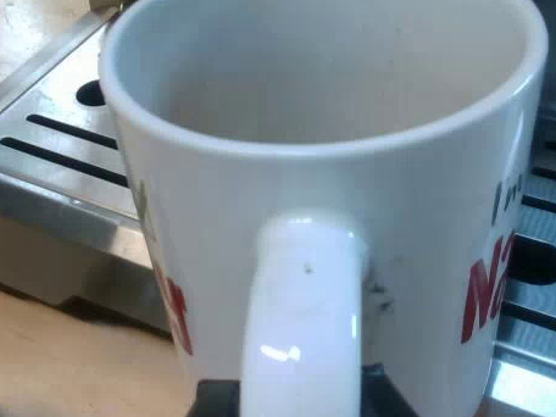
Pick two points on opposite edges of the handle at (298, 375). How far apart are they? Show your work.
Real size ~ 1.5 cm
Edges: (243, 373), (360, 379)
Size in pixels = sqrt((360 - 243)**2 + (379 - 373)**2) = 117 px
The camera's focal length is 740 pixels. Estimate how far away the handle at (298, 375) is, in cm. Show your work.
Distance from the camera = focal length * real size / size in pixels = 740 * 1.5 / 117 = 9.5 cm
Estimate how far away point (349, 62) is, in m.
0.182
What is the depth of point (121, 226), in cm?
25.6
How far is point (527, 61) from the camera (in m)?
0.132
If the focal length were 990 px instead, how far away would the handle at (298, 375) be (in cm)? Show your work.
Distance from the camera = focal length * real size / size in pixels = 990 * 1.5 / 117 = 12.7 cm
